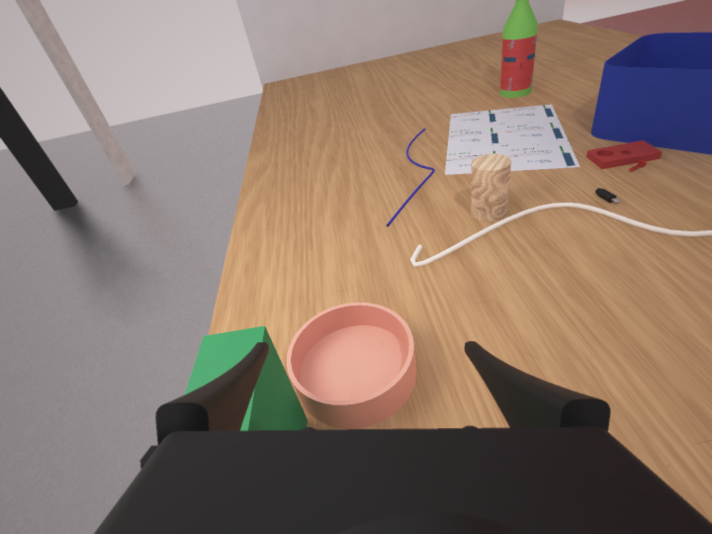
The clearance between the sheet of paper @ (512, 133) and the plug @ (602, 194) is 3.4 inches.
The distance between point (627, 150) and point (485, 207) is 10.9 inches.
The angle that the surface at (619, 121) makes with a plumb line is 0°.
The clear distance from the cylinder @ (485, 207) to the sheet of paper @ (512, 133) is 3.9 inches.
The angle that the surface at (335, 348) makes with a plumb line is 90°.
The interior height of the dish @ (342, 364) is 1.2 inches.
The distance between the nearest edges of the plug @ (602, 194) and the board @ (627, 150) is 3.0 inches.
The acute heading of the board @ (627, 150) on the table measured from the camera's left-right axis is 3°.
